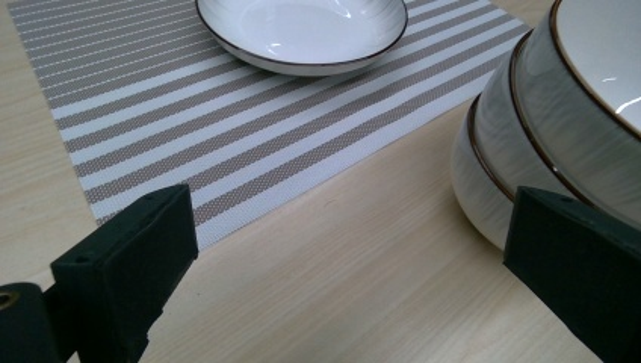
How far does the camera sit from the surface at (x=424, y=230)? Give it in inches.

Roughly 8.2in

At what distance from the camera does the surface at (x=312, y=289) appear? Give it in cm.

Roughly 18.1cm

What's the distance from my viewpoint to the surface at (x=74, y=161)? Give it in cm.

Roughly 20.9cm

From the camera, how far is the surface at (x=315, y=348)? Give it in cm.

Roughly 16.5cm

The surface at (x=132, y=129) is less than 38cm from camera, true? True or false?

True

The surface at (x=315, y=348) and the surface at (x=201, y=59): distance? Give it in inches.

Roughly 9.3in

